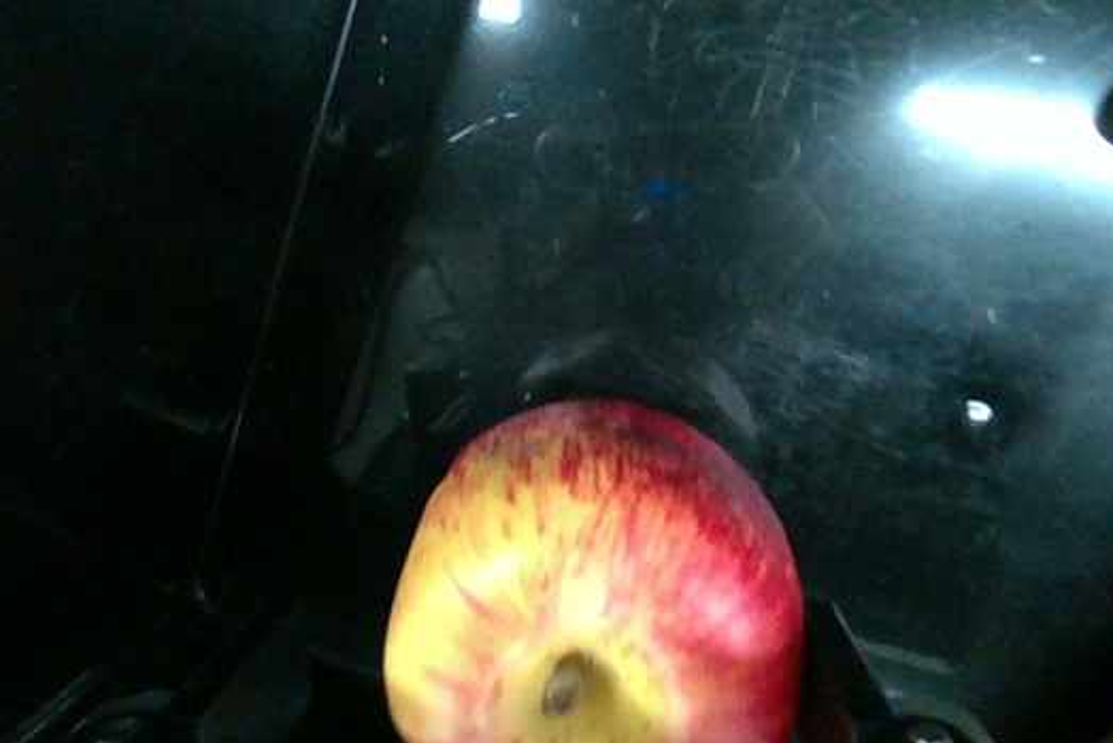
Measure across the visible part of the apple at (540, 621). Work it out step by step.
True size ≈ 6.4 cm
Endpoints: (392, 609), (801, 644)
Size in the image = √((801 - 392)² + (644 - 609)²) = 410 px
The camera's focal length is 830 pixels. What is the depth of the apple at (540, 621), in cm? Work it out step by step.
Depth = focal length × true size / size in the image = 830 × 6.4 / 410 = 13.0 cm
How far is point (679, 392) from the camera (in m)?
0.17
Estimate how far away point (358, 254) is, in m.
0.17
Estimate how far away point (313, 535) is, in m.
0.19
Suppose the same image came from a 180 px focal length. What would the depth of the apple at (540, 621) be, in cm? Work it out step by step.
Depth = focal length × true size / size in the image = 180 × 6.4 / 410 = 2.8 cm
